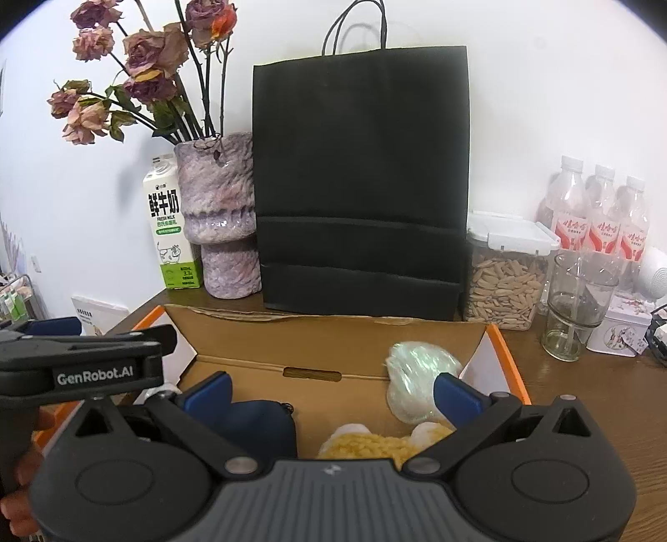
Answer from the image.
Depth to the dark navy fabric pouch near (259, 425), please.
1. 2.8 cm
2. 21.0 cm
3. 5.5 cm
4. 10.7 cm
2. 21.0 cm
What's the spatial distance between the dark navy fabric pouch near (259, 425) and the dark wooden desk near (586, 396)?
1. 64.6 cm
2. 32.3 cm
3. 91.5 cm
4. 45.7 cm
2. 32.3 cm
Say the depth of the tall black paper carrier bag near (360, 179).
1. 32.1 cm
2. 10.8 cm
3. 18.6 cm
1. 32.1 cm
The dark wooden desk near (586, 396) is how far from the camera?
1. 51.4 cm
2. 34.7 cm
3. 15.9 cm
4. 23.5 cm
4. 23.5 cm
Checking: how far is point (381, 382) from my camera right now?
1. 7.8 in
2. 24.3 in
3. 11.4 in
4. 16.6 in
3. 11.4 in
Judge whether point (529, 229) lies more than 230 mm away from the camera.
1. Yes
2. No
1. Yes
